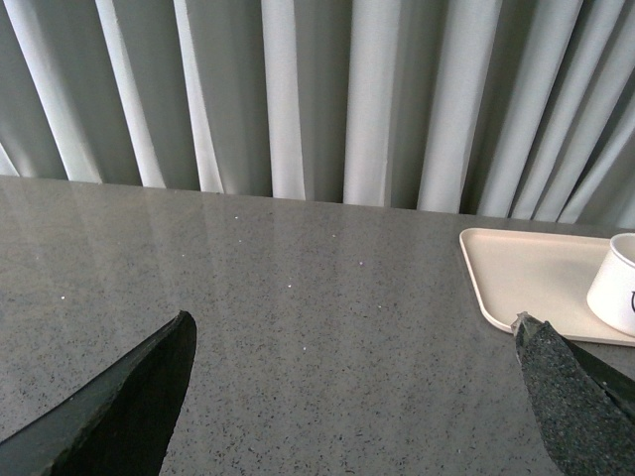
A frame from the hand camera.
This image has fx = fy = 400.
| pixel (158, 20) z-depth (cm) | 59.2 |
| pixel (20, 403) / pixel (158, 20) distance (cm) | 53.8 |
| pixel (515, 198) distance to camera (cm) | 66.0 |
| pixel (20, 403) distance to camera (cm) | 35.0 |
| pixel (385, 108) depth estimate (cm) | 59.0 |
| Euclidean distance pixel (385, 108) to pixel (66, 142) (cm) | 57.6 |
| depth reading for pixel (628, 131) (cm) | 54.9 |
